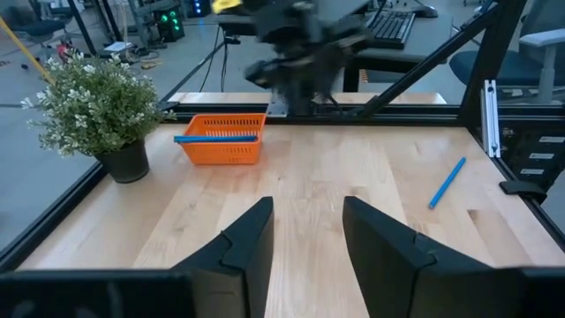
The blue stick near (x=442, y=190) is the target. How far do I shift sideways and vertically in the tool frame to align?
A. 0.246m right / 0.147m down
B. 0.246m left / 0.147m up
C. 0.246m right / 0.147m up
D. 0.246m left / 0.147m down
A
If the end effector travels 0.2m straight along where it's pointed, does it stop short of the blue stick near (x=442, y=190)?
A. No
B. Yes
B
